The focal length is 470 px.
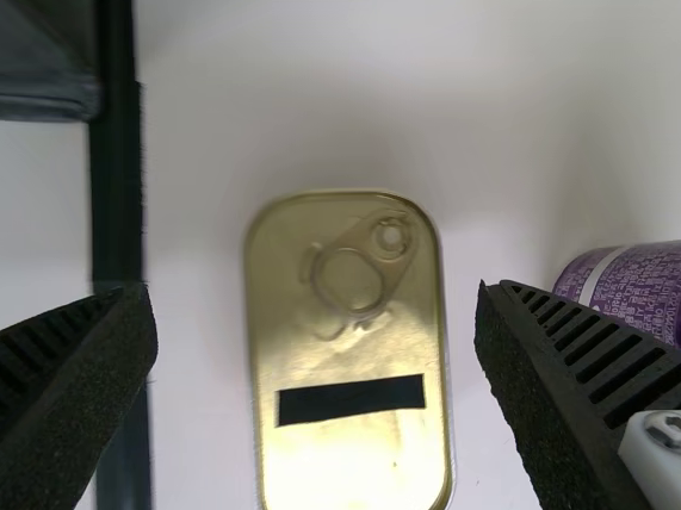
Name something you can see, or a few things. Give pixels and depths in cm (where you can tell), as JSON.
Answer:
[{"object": "black band", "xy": [351, 399]}, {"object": "purple cylindrical container", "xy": [664, 296], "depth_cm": 13.0}]

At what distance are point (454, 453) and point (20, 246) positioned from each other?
6.95 inches

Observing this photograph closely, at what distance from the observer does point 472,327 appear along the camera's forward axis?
18.4 centimetres

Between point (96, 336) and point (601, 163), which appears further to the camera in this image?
point (601, 163)

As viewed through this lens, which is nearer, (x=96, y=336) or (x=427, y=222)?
(x=96, y=336)

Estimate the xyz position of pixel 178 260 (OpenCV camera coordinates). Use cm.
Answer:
(-5.9, 0.2, 17.0)

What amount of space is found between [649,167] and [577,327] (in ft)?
0.476

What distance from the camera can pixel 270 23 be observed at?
17.8 cm

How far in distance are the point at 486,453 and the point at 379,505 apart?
1.83 inches

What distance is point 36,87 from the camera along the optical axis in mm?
153

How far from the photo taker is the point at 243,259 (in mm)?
173

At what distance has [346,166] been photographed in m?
0.180

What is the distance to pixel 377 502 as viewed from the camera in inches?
6.91

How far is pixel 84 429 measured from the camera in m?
0.082

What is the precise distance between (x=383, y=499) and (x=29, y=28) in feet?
0.625

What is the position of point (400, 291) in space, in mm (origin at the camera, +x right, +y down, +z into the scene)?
(23, 14, 179)

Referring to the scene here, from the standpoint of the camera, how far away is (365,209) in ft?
0.586

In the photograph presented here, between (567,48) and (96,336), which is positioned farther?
(567,48)
